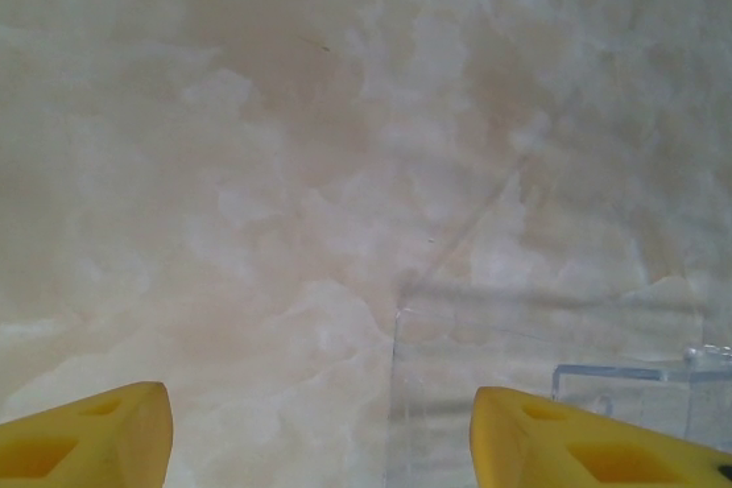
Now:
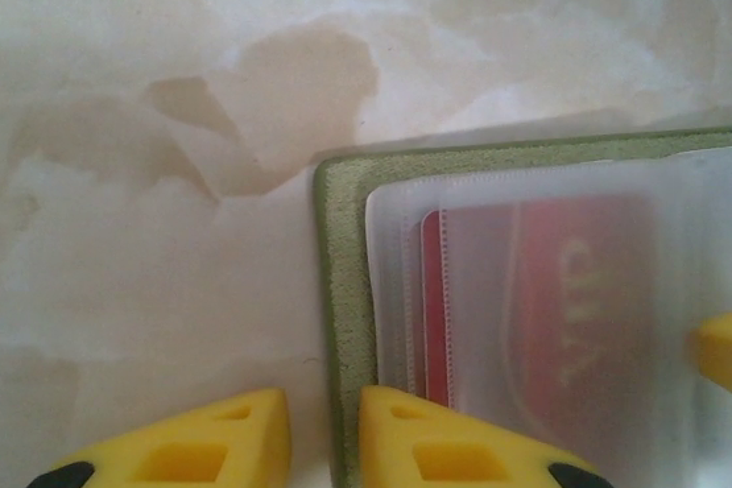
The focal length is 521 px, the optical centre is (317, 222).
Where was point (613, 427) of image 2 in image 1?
out of view
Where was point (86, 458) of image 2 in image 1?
on the gripper
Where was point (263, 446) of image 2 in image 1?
on the gripper
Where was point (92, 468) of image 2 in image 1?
on the gripper
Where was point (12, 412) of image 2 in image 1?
out of view
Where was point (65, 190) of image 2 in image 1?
out of view
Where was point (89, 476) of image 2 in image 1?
on the gripper
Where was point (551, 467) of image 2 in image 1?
on the gripper
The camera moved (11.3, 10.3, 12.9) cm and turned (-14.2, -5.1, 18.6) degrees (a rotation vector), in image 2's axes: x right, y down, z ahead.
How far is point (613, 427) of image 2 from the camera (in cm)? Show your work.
In image 1: out of view, so can't triangulate
Depth by eye ~ 11.2 cm
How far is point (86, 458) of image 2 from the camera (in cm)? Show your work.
In image 1: it moves with the camera, so can't triangulate
Depth by eye ~ 6.5 cm
